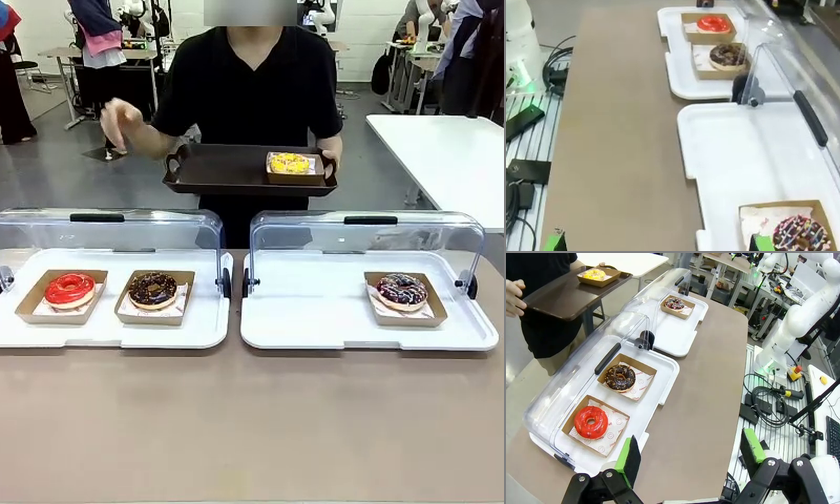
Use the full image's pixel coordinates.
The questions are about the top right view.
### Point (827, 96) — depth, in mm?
445

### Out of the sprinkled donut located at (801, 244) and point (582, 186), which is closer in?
sprinkled donut located at (801, 244)

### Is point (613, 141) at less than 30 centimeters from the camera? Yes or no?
No

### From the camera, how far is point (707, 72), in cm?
74.5

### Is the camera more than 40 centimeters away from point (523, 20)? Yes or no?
Yes

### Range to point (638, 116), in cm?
67.4

